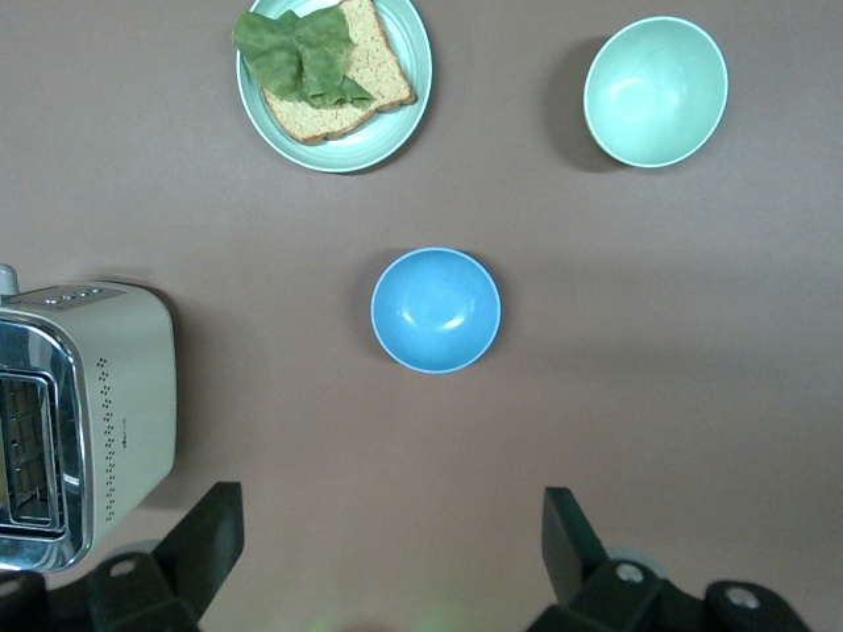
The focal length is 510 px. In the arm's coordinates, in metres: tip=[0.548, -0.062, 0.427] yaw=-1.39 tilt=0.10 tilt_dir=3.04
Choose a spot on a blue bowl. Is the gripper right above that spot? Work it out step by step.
Blue bowl: at (435, 296)
Spot straight below the gripper: (427, 307)
Offset right in the picture ~ 0.009 m
Offset up in the picture ~ 0.013 m
Picture right, in the arm's axes = (cos(yaw), sin(yaw)) = (cos(-1.39), sin(-1.39)) = (0.180, -0.984)
Picture up, in the arm's axes = (-sin(yaw), cos(yaw)) = (0.984, 0.180)
Move = offset right * picture right + offset up * picture up = 0.009 * (0.180, -0.984) + 0.013 * (0.984, 0.180) = (0.014, -0.007) m
New position = tip + move = (0.548, -0.062) + (0.014, -0.007) = (0.562, -0.069) m
Distance to move = sqrt(0.014**2 + (-0.007)**2) = 0.016 m
Lined up (within 0.02 m)? 0.016 < 0.02, so yes
